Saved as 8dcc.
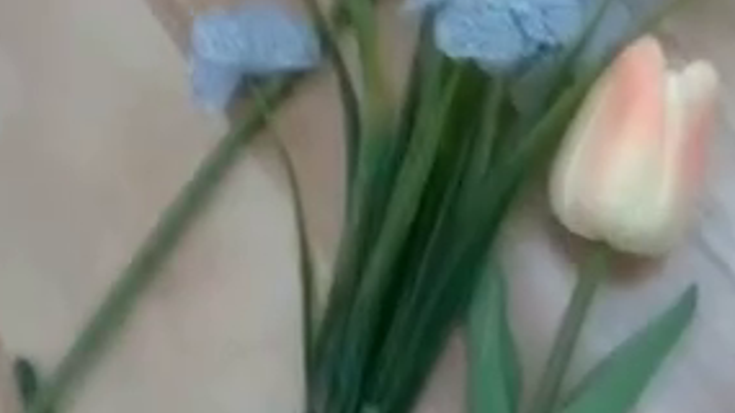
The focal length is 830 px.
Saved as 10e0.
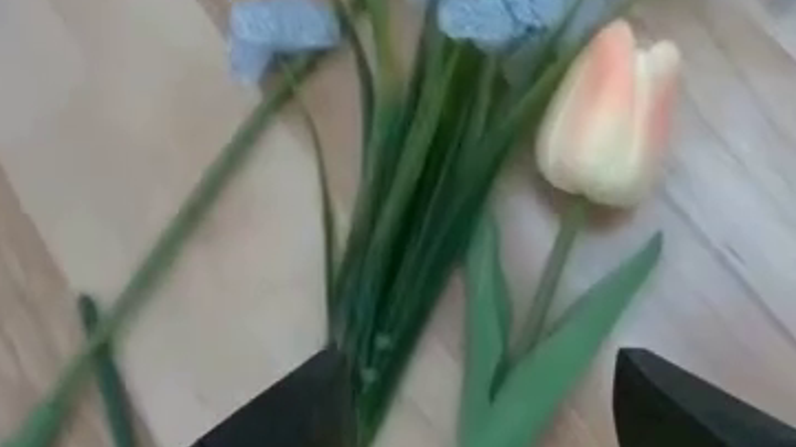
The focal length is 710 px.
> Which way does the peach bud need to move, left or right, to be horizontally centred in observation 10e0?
left
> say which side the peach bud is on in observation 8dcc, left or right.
right
